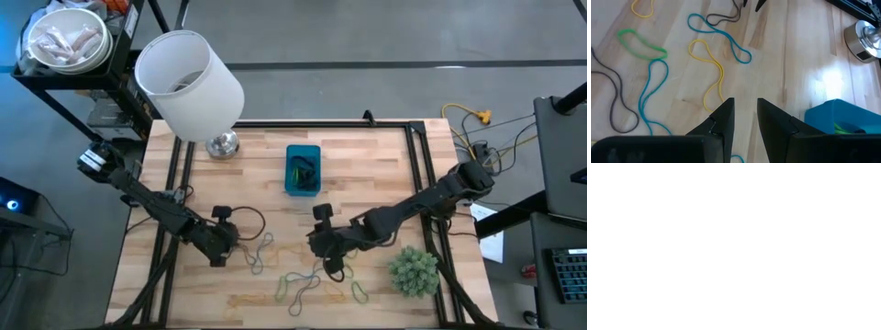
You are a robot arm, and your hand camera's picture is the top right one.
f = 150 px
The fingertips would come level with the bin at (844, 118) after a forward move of 0.164 m.
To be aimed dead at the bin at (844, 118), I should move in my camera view down.
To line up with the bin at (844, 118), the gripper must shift right.
